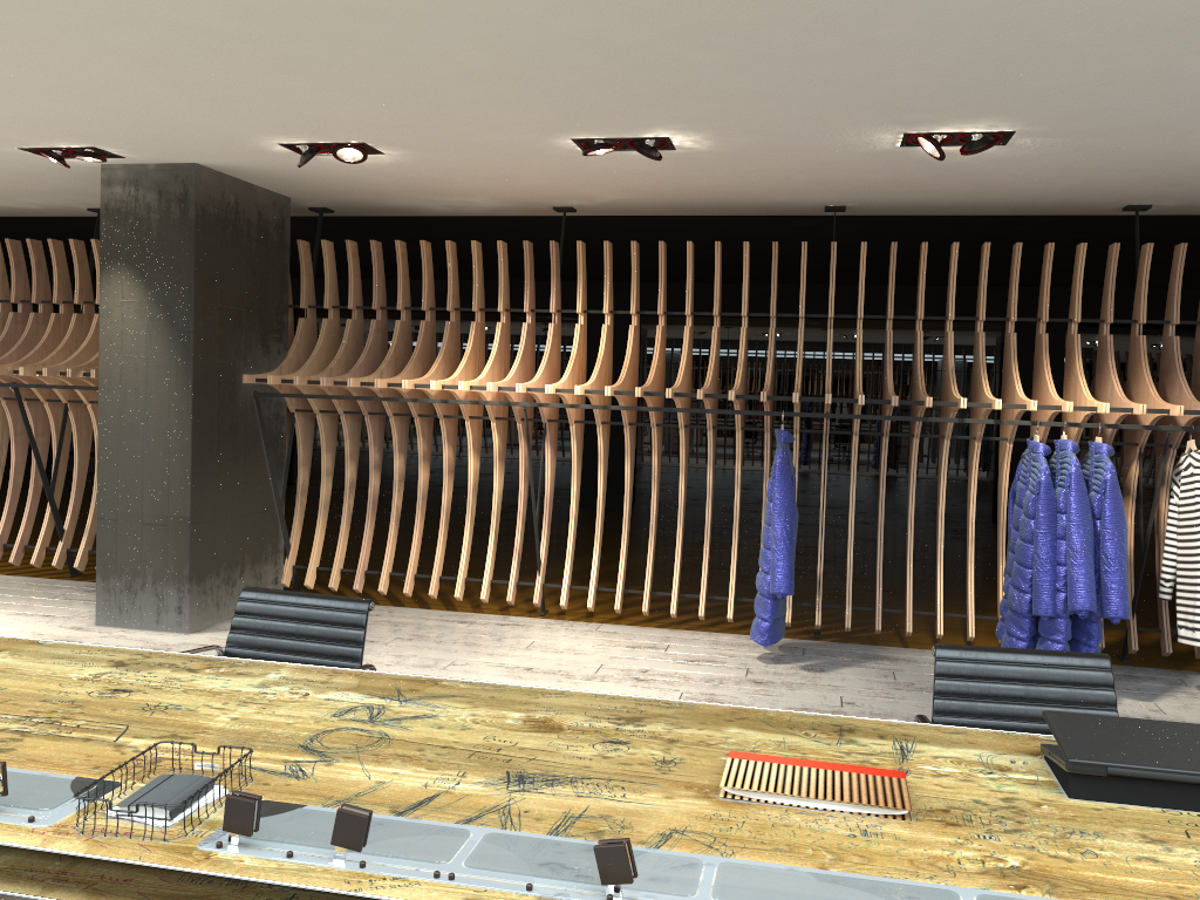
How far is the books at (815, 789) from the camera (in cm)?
210.7
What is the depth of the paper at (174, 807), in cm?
193.2
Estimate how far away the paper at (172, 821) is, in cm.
193.2
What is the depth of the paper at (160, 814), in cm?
193.2
